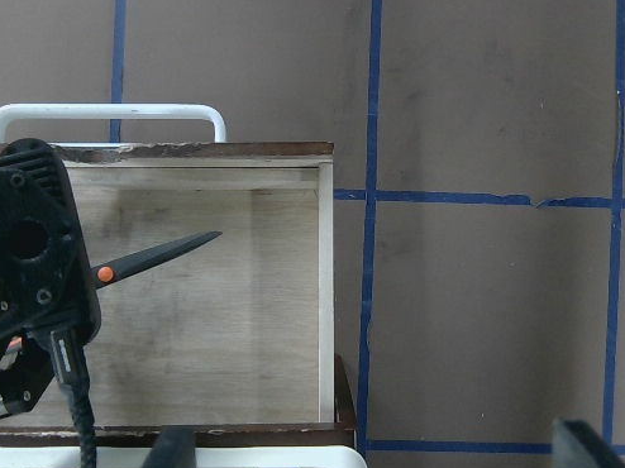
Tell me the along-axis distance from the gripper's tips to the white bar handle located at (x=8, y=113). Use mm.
About 265mm

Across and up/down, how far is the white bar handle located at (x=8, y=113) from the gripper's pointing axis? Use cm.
Left: 23.8cm; up: 11.0cm

